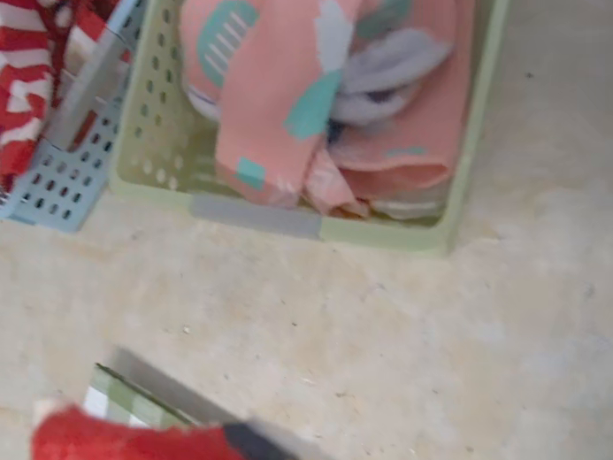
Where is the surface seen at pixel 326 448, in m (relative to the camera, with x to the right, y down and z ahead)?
(0.011, 0.129, 0.365)

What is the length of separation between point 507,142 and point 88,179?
28.9 centimetres

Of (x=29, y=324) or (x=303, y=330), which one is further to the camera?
(x=29, y=324)

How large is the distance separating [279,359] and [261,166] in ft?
0.392

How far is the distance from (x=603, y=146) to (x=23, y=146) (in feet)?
1.114

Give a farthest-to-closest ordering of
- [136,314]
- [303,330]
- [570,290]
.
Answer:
[136,314], [303,330], [570,290]

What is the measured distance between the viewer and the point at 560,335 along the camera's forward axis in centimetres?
34.4

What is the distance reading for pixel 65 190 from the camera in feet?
1.399

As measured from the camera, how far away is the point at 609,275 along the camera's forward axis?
0.345 m

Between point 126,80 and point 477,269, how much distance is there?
0.254 meters

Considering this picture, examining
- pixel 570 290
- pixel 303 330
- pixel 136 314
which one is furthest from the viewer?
pixel 136 314

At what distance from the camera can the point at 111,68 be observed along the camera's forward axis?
1.274ft

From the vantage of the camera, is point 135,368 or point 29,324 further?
point 29,324

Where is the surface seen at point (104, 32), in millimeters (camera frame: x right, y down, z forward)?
(-131, -115, 380)

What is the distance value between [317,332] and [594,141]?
7.33 inches

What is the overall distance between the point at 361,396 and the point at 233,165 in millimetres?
154

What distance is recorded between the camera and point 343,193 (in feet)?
1.075

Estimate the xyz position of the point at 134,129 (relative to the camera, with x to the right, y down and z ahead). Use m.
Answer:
(-0.111, -0.057, 0.371)

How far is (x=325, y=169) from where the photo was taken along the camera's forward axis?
33.1cm

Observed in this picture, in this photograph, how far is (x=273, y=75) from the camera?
34.7cm

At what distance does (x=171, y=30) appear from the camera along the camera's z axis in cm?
39.1

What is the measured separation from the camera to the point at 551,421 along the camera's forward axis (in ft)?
1.098
